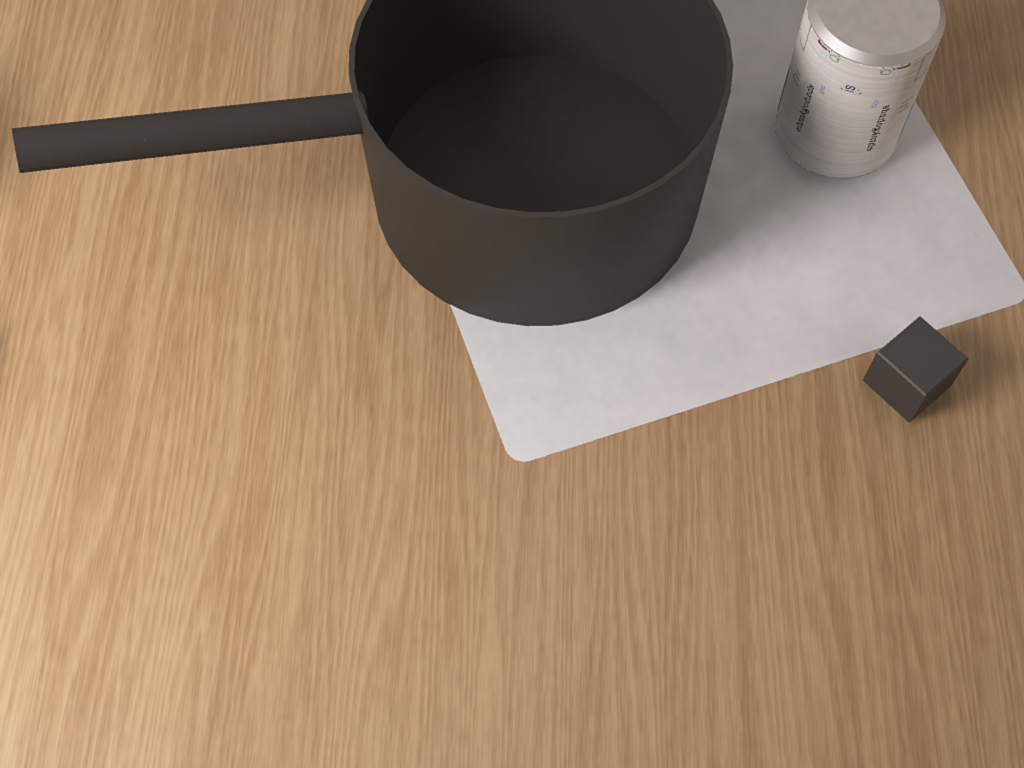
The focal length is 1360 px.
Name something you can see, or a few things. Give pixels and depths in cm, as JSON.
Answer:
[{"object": "can", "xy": [855, 81], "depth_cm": 73.1}]

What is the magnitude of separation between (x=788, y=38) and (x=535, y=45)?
0.531ft

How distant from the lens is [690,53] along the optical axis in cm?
76.9

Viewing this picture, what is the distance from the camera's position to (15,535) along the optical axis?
0.71 metres

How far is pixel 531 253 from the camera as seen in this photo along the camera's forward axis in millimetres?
695

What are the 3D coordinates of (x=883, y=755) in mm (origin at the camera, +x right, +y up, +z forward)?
(181, -181, 662)

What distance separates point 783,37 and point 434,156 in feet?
0.78

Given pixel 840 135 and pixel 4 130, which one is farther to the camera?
pixel 4 130

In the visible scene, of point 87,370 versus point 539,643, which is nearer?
point 539,643

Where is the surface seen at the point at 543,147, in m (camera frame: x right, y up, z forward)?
(0.019, 0.142, 0.818)

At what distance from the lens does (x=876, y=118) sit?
2.485ft

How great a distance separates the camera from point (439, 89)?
837mm

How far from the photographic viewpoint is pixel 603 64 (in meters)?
0.84

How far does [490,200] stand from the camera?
80.1 cm

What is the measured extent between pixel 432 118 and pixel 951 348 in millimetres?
333

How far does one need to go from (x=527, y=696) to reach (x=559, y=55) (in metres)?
0.40

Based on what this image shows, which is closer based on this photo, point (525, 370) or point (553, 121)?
point (525, 370)

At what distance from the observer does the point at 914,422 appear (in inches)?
29.20
